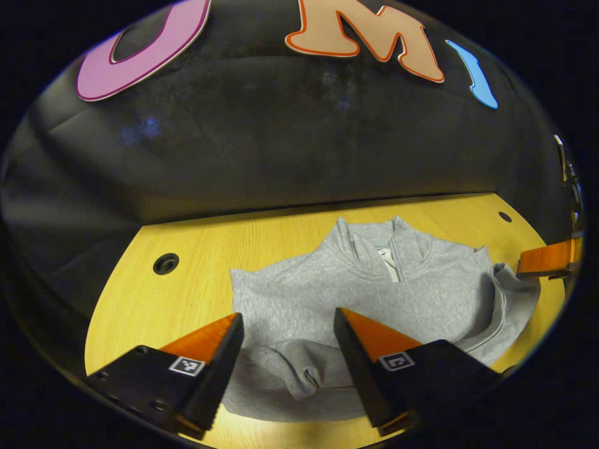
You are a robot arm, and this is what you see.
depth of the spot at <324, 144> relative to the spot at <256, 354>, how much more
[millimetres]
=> 141 millimeters
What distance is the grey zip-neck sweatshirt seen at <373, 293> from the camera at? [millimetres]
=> 223 millimeters
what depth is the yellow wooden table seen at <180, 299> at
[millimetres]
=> 209 millimeters
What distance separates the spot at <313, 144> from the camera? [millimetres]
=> 292 millimeters
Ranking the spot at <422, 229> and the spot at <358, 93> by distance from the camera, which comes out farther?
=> the spot at <422, 229>
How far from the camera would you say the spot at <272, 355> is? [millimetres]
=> 153 millimeters
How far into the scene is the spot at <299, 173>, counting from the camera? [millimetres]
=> 324 millimeters
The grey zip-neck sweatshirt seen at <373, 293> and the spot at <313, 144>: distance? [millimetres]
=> 259 millimeters
